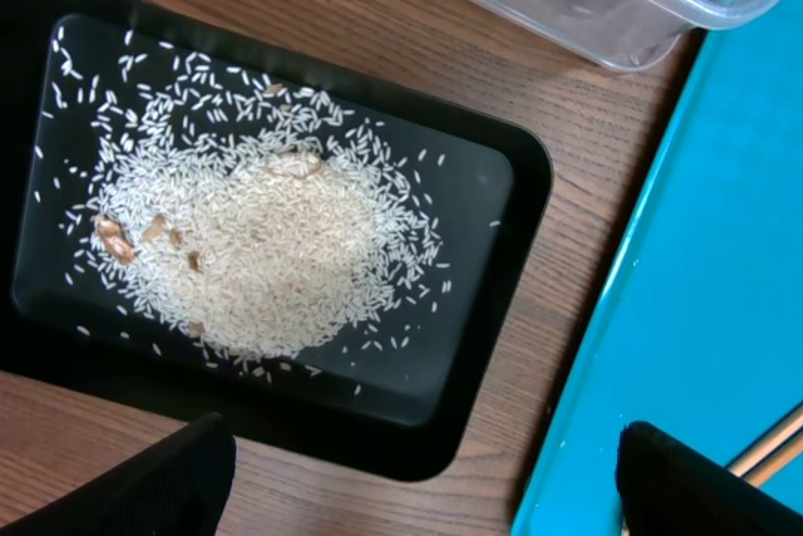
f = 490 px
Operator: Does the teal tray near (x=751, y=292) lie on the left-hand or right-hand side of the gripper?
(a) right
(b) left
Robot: (a)
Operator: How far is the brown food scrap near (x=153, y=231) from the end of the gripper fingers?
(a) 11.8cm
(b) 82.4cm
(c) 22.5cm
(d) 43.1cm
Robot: (c)
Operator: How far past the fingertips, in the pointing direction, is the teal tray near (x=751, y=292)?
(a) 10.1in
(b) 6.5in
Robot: (b)
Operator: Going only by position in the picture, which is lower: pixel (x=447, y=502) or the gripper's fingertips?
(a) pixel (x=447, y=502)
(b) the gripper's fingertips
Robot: (a)
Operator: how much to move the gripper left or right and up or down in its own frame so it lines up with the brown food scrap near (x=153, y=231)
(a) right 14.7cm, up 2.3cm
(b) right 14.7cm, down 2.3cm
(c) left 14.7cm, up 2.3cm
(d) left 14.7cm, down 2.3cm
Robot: (d)
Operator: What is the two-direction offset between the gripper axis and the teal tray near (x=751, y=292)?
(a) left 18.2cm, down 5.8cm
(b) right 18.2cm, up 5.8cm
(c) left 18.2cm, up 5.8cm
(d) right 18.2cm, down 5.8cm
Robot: (d)
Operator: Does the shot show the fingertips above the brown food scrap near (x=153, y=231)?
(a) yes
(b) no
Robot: (b)
